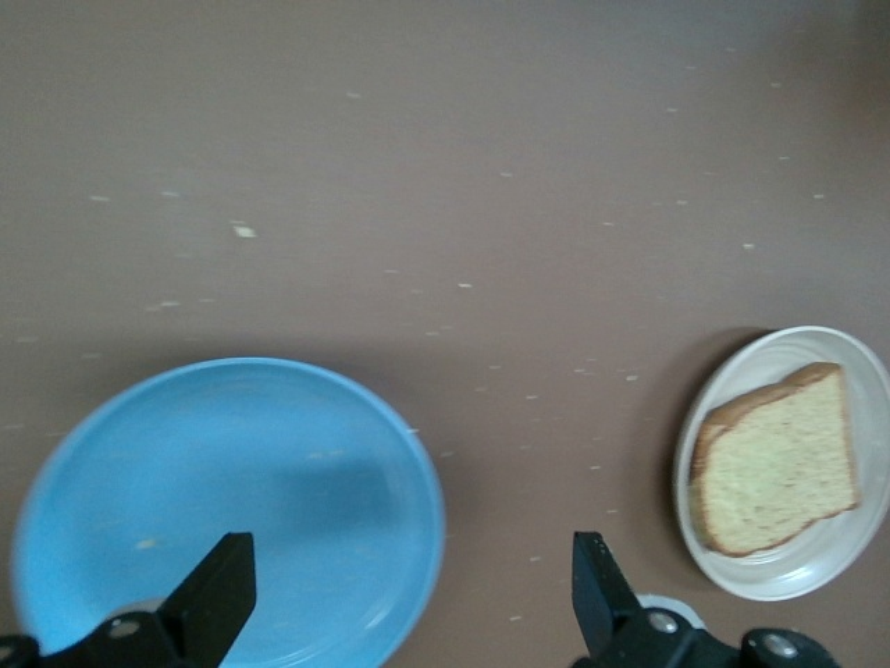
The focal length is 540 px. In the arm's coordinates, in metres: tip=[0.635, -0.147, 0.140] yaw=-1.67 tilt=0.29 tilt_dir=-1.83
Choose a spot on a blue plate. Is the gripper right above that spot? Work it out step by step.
Blue plate: pixel (209, 486)
Going straight down, the gripper lands at: (359, 425)
Gap right in the image: about -0.080 m
Gap up in the image: about -0.027 m
Image right, in the arm's axes = (cos(yaw), sin(yaw)) = (cos(-1.67), sin(-1.67)) = (-0.099, -0.995)
Image up, in the arm's axes = (-sin(yaw), cos(yaw)) = (0.995, -0.099)
Move = gap right * image right + gap up * image up = -0.080 * (-0.099, -0.995) + (-0.027) * (0.995, -0.099) = (-0.019, 0.082) m
Goal = tip + move = (0.635, -0.147) + (-0.019, 0.082) = (0.616, -0.065) m
Distance to move = sqrt((-0.019)^2 + 0.082^2) = 0.084 m
Lined up (within 0.02 m)? 0.084 >= 0.02, so no
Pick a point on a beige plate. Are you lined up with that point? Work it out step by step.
Beige plate: pixel (869, 432)
Going straight down, the gripper lands at: (359, 425)
Gap right in the image: about 0.384 m
Gap up in the image: about -0.047 m
Image right, in the arm's axes = (cos(yaw), sin(yaw)) = (cos(-1.67), sin(-1.67)) = (-0.099, -0.995)
Image up, in the arm's axes = (-sin(yaw), cos(yaw)) = (0.995, -0.099)
Move = gap right * image right + gap up * image up = 0.384 * (-0.099, -0.995) + (-0.047) * (0.995, -0.099) = (-0.085, -0.377) m
Goal = tip + move = (0.635, -0.147) + (-0.085, -0.377) = (0.550, -0.524) m
Distance to move = sqrt((-0.085)^2 + (-0.377)^2) = 0.386 m
Lined up (within 0.02 m)? 0.386 >= 0.02, so no
